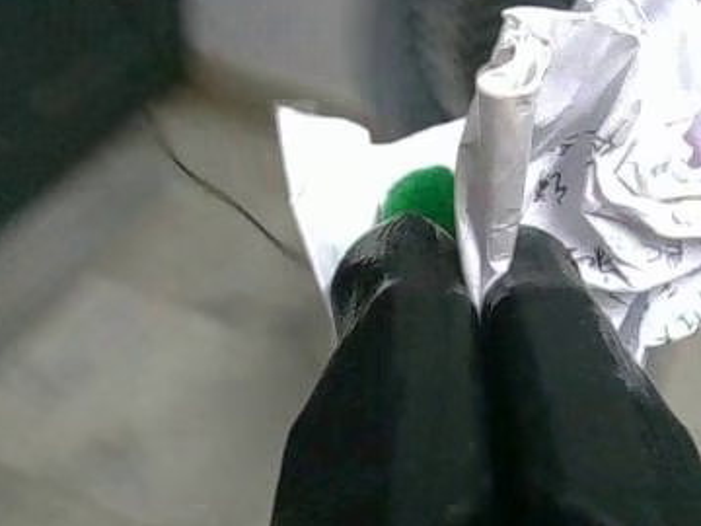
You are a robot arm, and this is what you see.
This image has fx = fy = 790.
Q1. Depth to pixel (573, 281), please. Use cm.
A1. 7.5

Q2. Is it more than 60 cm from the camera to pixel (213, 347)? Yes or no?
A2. yes

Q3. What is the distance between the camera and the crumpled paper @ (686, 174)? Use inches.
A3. 4.0

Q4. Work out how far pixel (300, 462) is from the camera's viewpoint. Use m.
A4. 0.063

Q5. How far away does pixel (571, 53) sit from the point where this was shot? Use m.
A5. 0.102

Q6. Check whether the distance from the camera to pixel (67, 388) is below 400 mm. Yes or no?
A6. no

